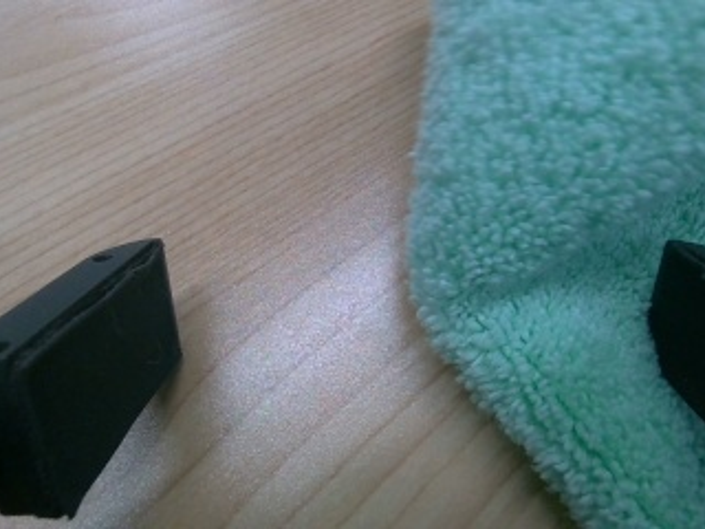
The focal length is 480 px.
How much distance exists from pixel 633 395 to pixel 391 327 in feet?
0.150

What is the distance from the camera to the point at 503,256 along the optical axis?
3.22 inches

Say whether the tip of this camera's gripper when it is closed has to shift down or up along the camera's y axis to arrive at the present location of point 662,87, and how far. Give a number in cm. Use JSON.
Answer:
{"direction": "up", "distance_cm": 3.3}

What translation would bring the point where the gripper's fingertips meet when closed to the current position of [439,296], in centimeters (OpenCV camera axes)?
(-0.1, 0.4, -2.8)

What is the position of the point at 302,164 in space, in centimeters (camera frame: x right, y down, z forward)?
(-1.2, -2.4, 11.6)

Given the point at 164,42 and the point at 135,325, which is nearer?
the point at 135,325

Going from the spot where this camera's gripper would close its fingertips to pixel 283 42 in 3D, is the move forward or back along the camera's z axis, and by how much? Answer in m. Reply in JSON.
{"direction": "forward", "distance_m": 0.021}

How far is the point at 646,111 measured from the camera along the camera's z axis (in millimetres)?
79

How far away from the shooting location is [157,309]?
0.081 meters

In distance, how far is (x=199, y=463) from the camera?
0.090 meters

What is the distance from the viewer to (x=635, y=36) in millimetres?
80

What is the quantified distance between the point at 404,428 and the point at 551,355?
0.031 meters

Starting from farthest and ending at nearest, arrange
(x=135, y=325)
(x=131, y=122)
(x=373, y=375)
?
(x=131, y=122) > (x=373, y=375) > (x=135, y=325)

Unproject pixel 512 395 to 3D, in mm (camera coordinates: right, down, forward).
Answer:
(26, 22, 77)

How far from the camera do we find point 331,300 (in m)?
0.102

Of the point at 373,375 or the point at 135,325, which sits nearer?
the point at 135,325

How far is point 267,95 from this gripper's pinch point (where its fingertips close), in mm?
61

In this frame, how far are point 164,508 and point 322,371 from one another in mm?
37

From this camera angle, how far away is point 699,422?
0.076 m

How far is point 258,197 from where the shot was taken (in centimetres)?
11.2

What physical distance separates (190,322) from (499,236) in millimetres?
64

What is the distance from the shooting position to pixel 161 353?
0.082 meters

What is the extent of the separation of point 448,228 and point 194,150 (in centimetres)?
6.8

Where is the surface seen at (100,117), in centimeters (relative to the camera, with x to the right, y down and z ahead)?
(-6.3, -3.7, 12.2)

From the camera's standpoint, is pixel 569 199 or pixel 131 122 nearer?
pixel 569 199

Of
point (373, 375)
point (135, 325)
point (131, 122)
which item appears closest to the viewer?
point (135, 325)

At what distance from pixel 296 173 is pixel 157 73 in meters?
0.049
